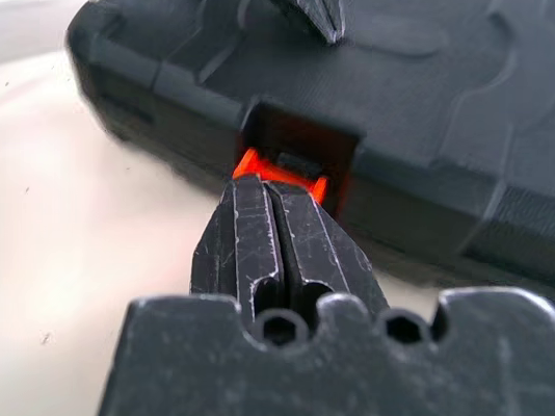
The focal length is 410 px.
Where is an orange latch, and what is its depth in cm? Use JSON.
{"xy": [252, 164], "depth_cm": 13.6}
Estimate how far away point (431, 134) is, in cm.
12.1
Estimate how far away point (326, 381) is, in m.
0.043
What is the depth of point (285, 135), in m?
0.137
